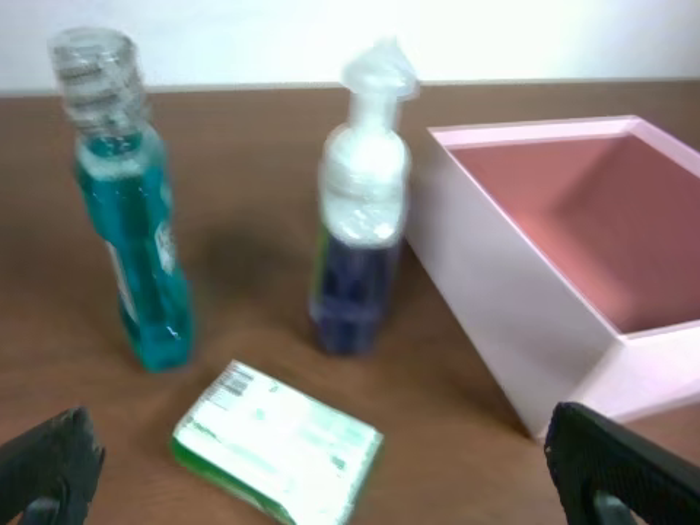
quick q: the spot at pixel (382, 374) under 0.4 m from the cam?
yep
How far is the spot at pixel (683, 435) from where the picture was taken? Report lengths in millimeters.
The spot at pixel (683, 435) sits about 285 mm away.
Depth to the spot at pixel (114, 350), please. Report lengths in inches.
Somewhere near 11.0 in.
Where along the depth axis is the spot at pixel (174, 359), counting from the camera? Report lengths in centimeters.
Looks like 27.0 cm.
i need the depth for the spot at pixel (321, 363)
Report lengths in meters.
About 0.291 m from the camera.
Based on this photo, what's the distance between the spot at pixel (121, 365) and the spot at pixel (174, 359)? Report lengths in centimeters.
Straight line: 3.3 cm.
